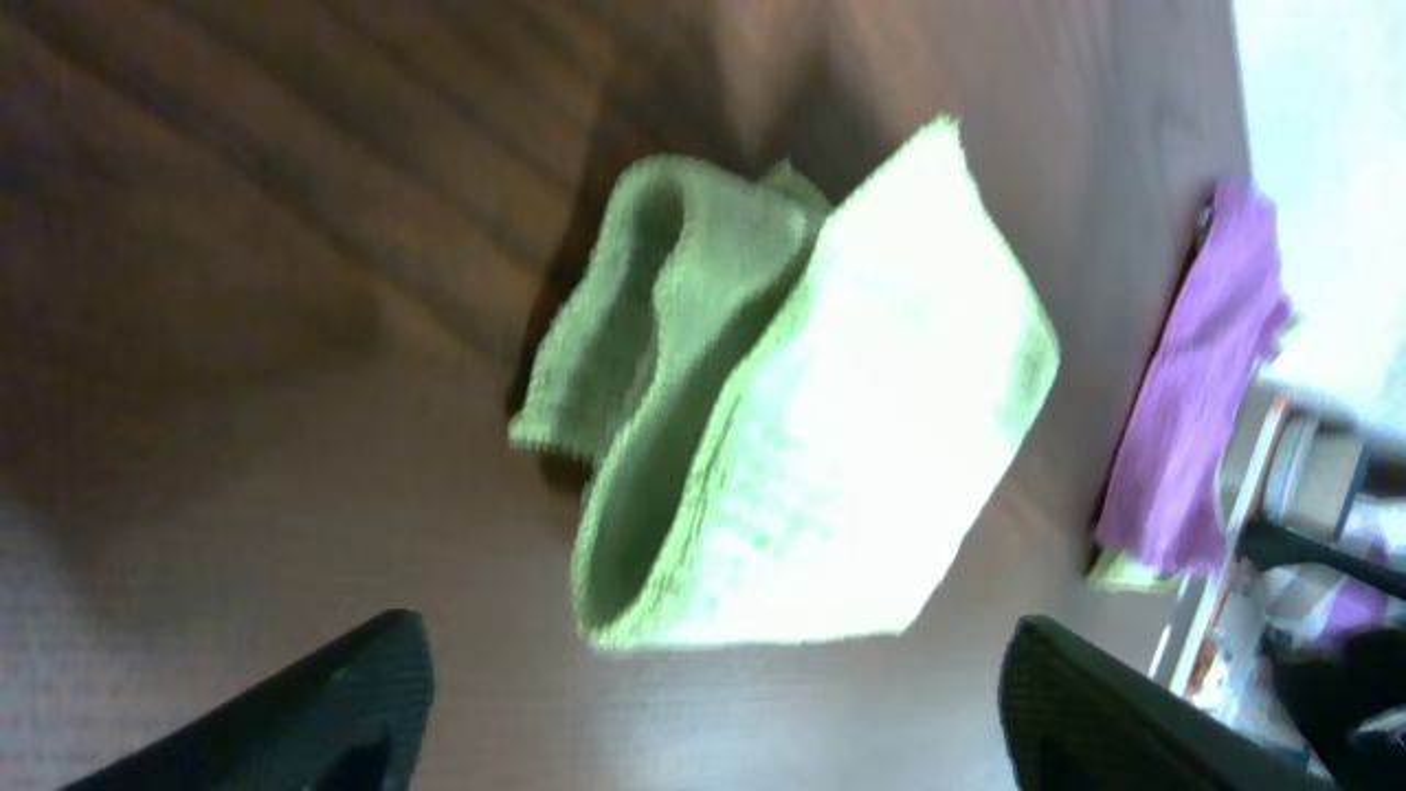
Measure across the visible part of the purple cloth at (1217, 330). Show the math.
Real span ≈ 29.8 cm
Opposite edges: (1155, 567), (1254, 191)
Apparent span = √((1254 - 1155)² + (567 - 191)²) = 389 px
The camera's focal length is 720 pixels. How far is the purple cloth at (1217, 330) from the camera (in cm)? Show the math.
Distance = focal length × real span / apparent span = 720 × 29.8 / 389 = 55.2 cm
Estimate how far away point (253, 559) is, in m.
0.121
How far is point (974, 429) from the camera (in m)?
0.212
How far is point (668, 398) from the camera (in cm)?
13.6
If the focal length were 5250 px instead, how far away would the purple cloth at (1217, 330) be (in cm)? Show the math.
Distance = focal length × real span / apparent span = 5250 × 29.8 / 389 = 402.2 cm
